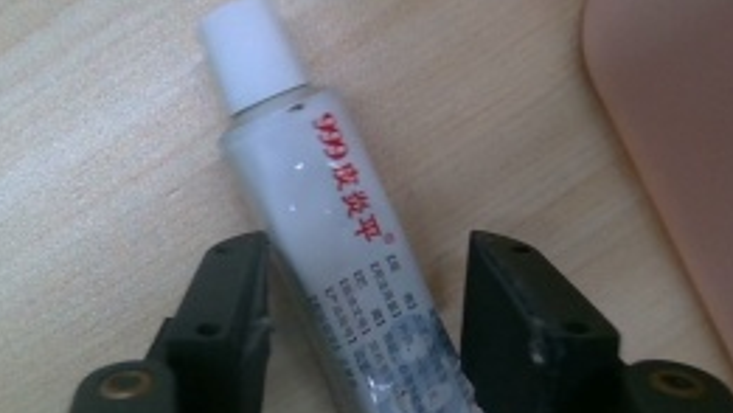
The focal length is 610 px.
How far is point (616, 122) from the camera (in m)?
0.12
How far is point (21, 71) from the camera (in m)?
0.11
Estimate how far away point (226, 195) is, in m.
0.11
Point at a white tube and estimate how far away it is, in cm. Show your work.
Location: (332, 203)
Endpoints: (309, 337), (423, 281)
Size in pixels = sqrt((423 - 309)^2 + (337 - 281)^2) = 127 px
Physical size: about 2.2 cm
Distance = focal length * physical size / size in pixels = 610 * 2.2 / 127 = 10.6 cm
